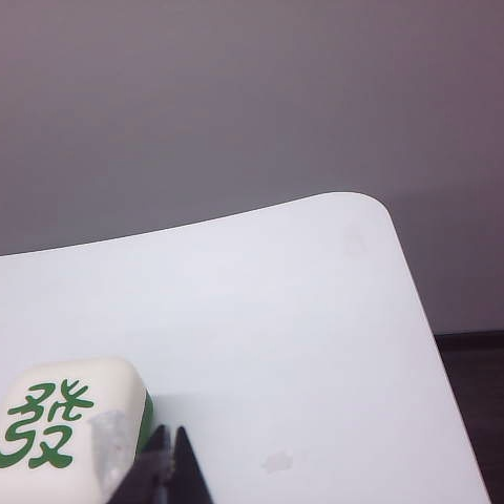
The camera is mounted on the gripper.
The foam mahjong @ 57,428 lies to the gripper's left.
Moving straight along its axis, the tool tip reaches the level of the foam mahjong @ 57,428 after four inches.
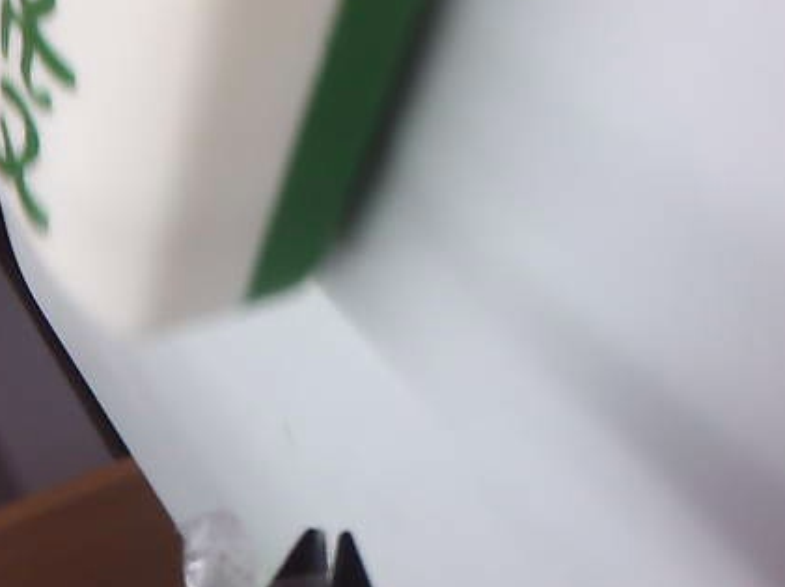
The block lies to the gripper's left.
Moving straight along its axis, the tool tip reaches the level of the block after two inches.
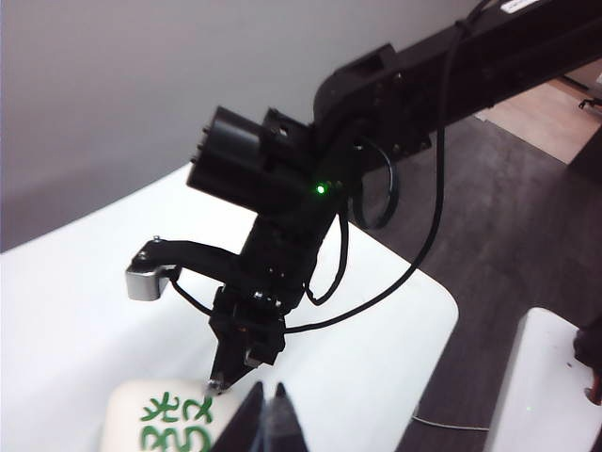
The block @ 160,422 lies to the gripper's left.
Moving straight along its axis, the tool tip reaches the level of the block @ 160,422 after seven inches.
